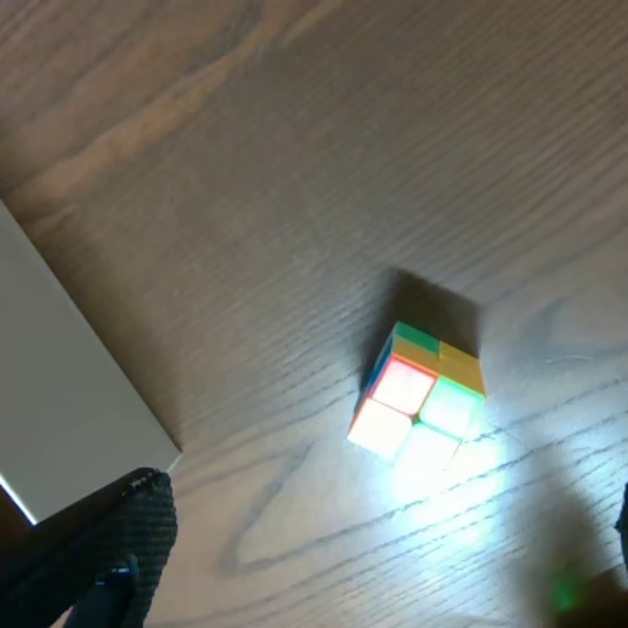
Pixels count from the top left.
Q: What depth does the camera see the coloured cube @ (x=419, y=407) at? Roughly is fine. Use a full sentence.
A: Seen from the camera, the coloured cube @ (x=419, y=407) lies at a depth of 26 cm.
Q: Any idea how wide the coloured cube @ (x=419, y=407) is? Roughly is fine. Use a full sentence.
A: The span of the coloured cube @ (x=419, y=407) from edge to edge is 5 cm.
